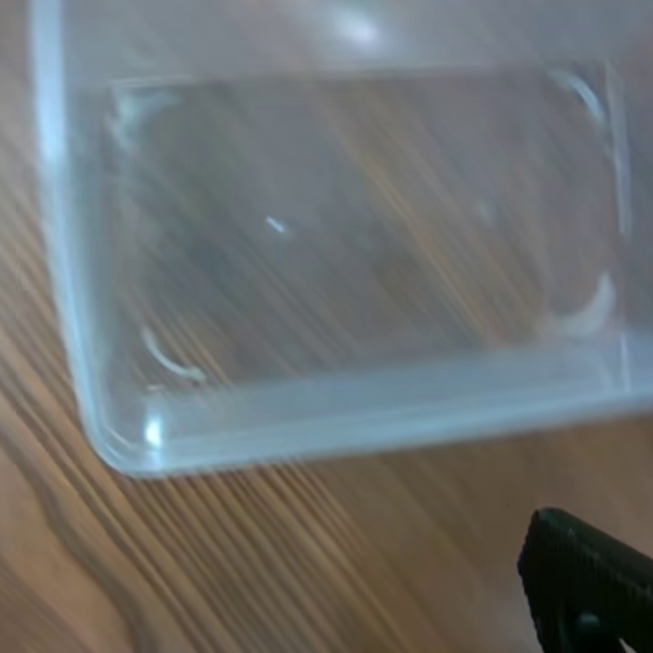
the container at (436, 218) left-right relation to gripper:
right
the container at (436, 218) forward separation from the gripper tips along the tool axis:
9.9 inches
